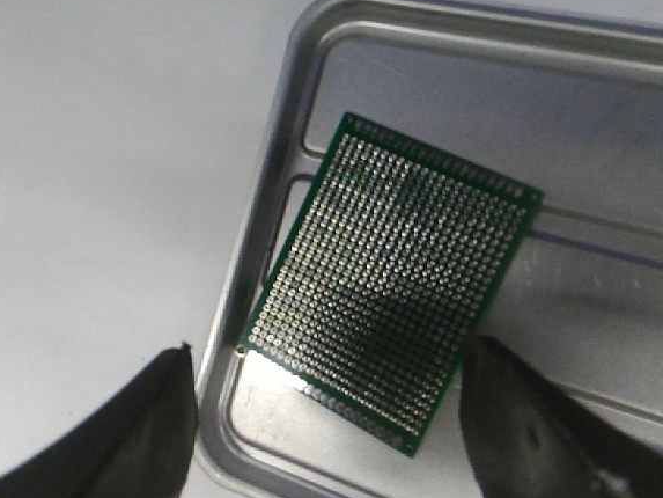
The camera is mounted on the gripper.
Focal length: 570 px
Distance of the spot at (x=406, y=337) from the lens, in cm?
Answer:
16 centimeters
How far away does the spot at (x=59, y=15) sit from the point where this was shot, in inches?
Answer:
8 inches
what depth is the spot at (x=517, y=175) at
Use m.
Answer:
0.16 meters
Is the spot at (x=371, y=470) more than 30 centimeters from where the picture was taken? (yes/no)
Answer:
no
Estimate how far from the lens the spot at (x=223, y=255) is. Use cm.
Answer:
18 centimeters
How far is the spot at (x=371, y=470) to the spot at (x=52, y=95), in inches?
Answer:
7 inches
